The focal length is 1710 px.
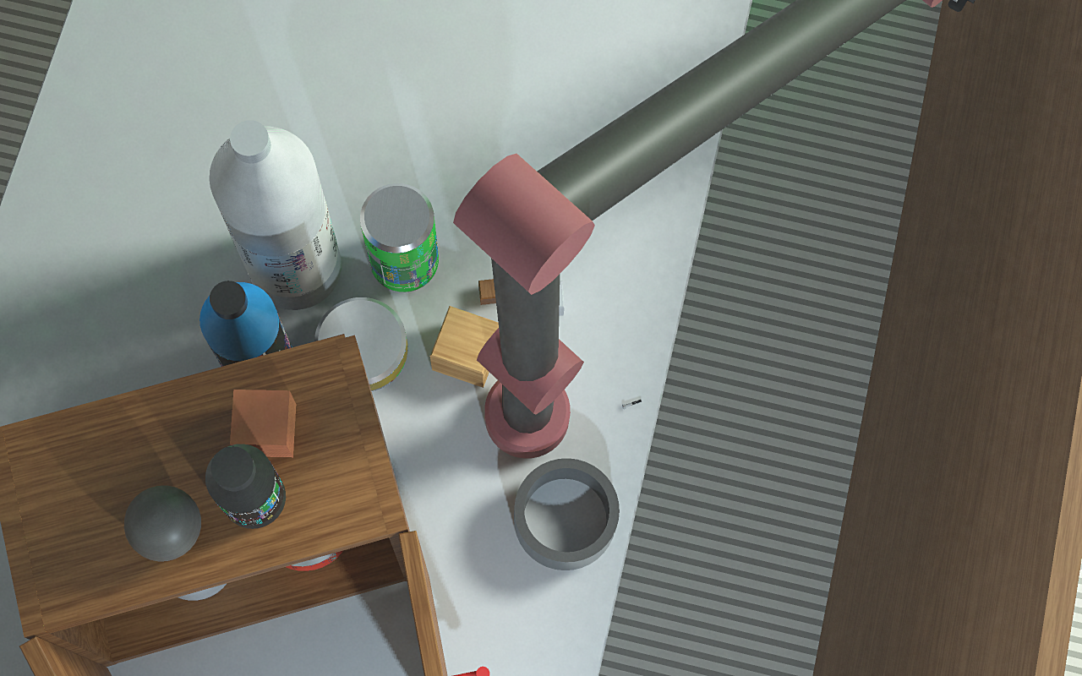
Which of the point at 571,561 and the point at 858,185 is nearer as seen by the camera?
the point at 571,561

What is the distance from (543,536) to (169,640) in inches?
13.62

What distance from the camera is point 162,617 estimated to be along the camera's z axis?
5.003ft

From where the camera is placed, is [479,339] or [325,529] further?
[479,339]

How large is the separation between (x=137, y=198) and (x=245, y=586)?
0.40m

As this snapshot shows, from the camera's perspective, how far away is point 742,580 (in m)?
2.24

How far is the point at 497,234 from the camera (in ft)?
3.43

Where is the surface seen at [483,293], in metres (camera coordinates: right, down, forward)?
(-0.054, -0.042, 1.613)

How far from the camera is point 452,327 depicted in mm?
1569

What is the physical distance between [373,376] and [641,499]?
2.523 ft

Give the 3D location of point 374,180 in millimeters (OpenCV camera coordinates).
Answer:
(-162, -153, 1663)

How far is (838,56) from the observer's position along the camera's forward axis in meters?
2.45

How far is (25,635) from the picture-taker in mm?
1288

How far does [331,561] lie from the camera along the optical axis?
5.035 feet

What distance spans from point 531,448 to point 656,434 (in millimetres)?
749

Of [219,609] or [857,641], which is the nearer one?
[219,609]

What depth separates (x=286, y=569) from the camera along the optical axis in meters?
1.54
